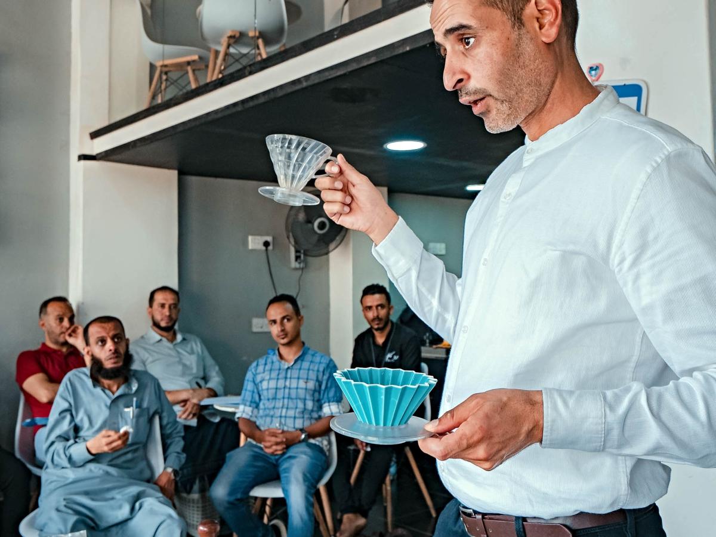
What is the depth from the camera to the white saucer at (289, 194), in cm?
146.8
